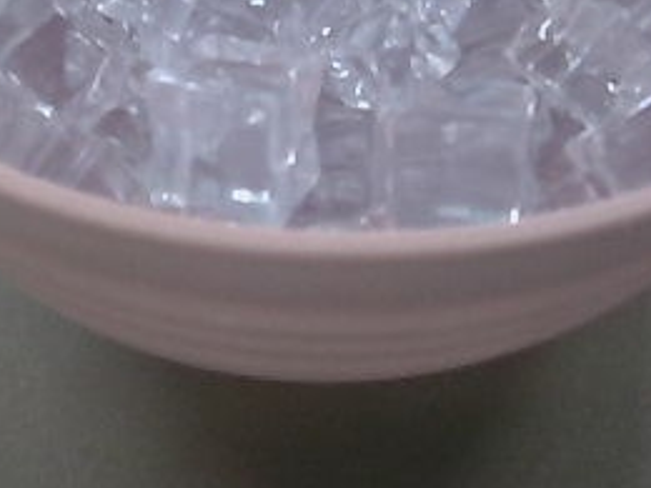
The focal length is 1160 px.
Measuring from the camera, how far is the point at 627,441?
23.1 centimetres

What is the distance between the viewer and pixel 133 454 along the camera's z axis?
0.732ft

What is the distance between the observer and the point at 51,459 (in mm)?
222

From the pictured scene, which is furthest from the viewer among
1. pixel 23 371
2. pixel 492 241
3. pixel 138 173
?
pixel 23 371

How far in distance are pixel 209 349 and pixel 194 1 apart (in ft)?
0.237

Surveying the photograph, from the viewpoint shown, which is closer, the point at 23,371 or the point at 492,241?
the point at 492,241

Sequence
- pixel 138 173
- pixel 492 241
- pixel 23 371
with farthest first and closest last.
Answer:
1. pixel 23 371
2. pixel 138 173
3. pixel 492 241

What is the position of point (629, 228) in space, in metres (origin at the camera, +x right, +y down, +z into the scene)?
(0.036, -0.002, 0.143)

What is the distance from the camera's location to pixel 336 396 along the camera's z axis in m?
0.233

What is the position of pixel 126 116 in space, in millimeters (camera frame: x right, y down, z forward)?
(-33, -21, 192)

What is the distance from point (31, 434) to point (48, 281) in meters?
0.074

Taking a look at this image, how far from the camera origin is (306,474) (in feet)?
0.731

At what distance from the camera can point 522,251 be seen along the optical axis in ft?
0.454

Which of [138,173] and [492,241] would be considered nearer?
[492,241]

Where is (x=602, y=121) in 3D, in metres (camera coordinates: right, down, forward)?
(0.046, -0.021, 0.199)

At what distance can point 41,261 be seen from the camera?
152 millimetres

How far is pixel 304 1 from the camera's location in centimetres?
21.1

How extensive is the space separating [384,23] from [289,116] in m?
0.037

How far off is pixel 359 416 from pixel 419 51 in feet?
0.238

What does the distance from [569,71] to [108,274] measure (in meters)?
0.096

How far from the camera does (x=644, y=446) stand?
230 mm

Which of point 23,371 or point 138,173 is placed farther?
point 23,371

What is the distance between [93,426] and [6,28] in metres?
0.079
